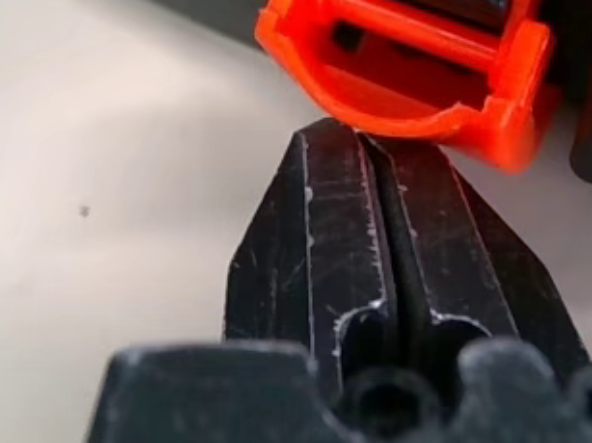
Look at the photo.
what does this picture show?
it's a close-up of scuffed black gripper jaws with their tips right by a bright orange-red plastic part, over a pale surface.
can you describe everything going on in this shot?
a pair of worn black gripper jaws points up from the bottom of the frame, nearly closed with a narrow gap between them. just past their tips is a bright orange-red plastic piece with an open, loop-like shape, attached to or next to something dark. the rest is mostly a plain pale surface with a small dark speck on the left.
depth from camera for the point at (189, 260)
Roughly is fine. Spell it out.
eleven centimetres
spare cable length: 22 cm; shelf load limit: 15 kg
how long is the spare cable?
22 cm
